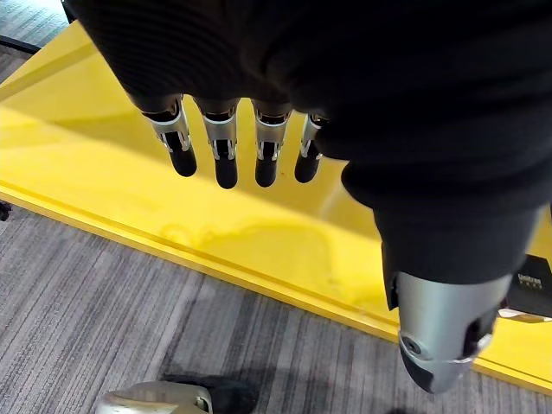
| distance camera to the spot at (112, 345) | 0.501 metres. |
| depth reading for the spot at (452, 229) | 0.048 metres. |
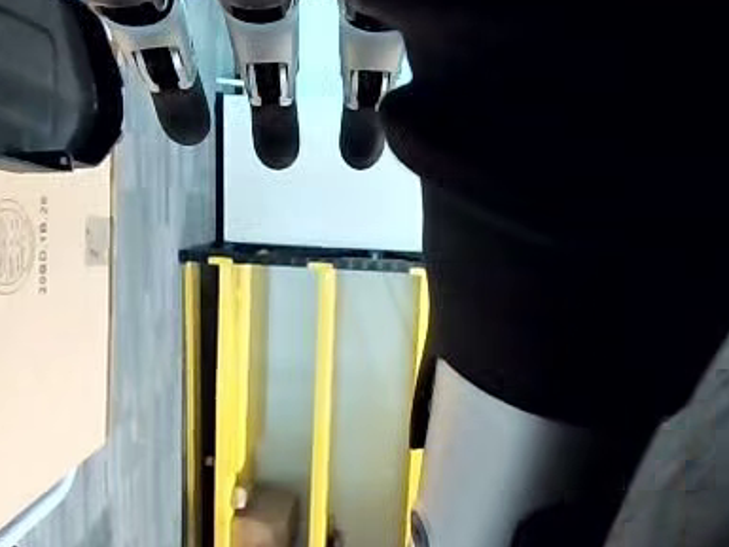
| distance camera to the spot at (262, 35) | 0.133 metres. |
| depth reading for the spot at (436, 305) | 0.077 metres. |
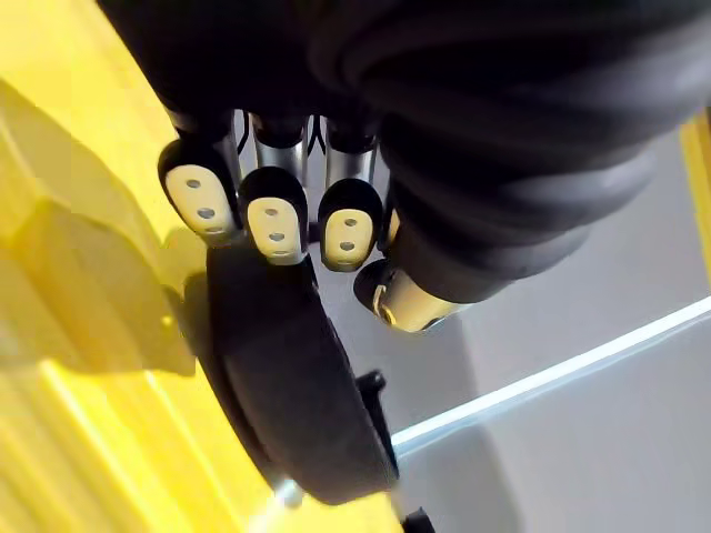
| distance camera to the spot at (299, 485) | 0.128 metres. |
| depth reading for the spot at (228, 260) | 0.129 metres. |
